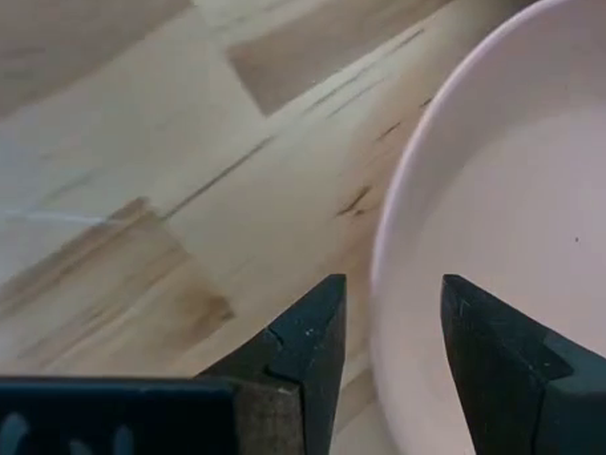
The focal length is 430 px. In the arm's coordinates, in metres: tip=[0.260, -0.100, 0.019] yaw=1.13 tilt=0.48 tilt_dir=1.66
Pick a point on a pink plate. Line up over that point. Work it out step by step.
Pink plate: at (584, 190)
Where the gripper would land: (337, 261)
Offset right in the image ≈ 0.105 m
Offset up in the image ≈ 0.023 m
Image right, in the arm's axes = (cos(yaw), sin(yaw)) = (cos(1.13), sin(1.13)) = (0.427, 0.904)
Image up, in the arm's axes = (-sin(yaw), cos(yaw)) = (-0.904, 0.427)
Move = offset right × image right + offset up × image up = 0.105 × (0.427, 0.904) + 0.023 × (-0.904, 0.427) = (0.024, 0.105) m
Goal = tip + move = (0.260, -0.100) + (0.024, 0.105) = (0.284, 0.005) m
Length of the move = √(0.024² + 0.105²) = 0.108 m
Lined up to begin with (within 0.02 m)? 0.108 ≥ 0.02, so no
